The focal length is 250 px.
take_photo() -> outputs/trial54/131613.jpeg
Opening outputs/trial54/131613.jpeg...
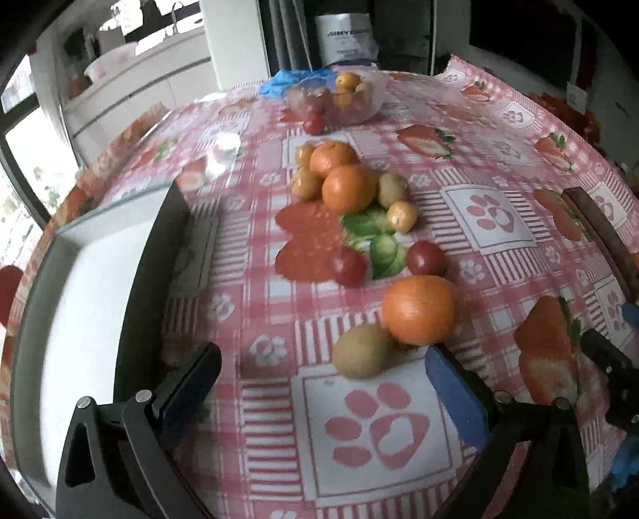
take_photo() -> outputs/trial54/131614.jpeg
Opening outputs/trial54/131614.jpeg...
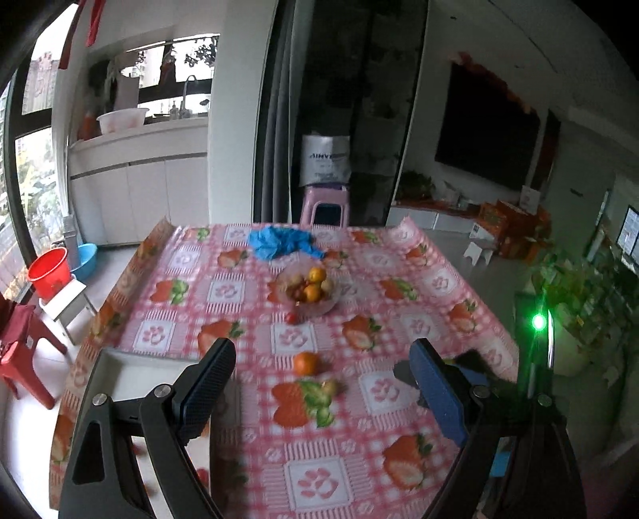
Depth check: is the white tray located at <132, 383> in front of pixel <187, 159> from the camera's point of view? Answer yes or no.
Yes.
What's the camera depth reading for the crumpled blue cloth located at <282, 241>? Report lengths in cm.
62.7
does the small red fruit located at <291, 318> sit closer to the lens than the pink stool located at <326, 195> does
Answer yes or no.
Yes.
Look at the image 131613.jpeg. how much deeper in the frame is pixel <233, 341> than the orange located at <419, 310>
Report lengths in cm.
3.0
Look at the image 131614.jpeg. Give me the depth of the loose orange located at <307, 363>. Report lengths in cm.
33.9
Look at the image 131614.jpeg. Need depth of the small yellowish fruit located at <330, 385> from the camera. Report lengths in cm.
32.0
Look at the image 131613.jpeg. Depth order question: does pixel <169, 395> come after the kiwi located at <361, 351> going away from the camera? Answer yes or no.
No.
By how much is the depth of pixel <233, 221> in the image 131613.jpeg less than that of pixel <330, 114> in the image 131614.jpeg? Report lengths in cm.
128.4
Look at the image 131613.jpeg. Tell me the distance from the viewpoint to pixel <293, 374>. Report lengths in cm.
11.4
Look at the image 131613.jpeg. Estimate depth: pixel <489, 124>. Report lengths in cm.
27.6
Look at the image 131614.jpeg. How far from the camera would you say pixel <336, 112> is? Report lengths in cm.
145.8
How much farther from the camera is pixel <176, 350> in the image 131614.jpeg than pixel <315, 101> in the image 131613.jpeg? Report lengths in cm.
11.8
